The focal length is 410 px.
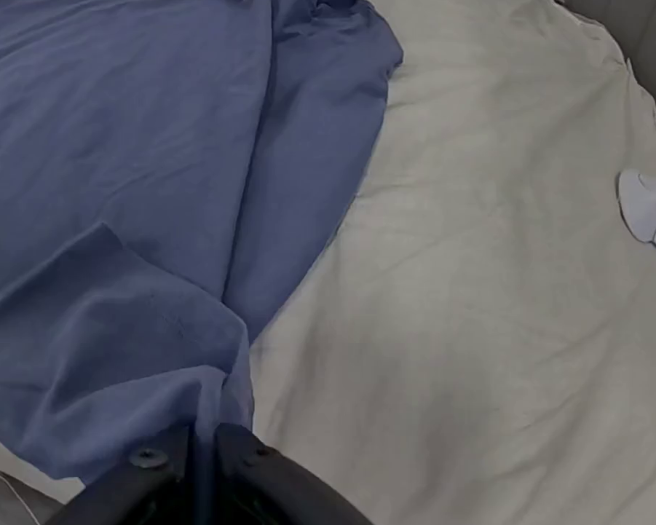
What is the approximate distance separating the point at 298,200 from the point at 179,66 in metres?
0.18

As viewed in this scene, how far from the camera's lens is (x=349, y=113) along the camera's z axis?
0.32m

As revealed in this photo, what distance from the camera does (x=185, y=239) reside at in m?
0.22

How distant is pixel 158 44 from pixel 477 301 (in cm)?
35.5

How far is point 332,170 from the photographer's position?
28.2cm

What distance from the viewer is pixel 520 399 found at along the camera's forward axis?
8.60 inches

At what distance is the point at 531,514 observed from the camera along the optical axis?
0.601 ft

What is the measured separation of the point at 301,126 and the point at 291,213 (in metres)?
0.08

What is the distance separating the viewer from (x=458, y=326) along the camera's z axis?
0.24 meters

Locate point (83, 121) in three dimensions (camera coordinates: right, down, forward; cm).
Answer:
(-18.0, -10.9, 26.2)

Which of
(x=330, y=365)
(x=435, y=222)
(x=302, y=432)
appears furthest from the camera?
(x=435, y=222)

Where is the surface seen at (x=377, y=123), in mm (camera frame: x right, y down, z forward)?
(43, -108, 319)

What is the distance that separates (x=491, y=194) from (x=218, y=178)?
0.20m

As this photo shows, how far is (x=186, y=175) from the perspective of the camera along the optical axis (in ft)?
0.81

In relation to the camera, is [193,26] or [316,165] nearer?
[316,165]

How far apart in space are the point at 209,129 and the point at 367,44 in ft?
0.69

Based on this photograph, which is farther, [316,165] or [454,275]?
[316,165]

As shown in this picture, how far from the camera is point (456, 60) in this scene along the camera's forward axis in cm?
41.2

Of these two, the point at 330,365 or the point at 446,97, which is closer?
the point at 330,365

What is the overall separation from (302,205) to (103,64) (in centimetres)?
23.9

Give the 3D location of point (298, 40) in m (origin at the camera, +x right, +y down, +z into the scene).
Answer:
(-0.019, -0.218, 0.373)

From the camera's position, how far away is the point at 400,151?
1.015 ft

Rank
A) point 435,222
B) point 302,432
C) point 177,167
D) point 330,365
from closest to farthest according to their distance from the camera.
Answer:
point 302,432 → point 330,365 → point 177,167 → point 435,222
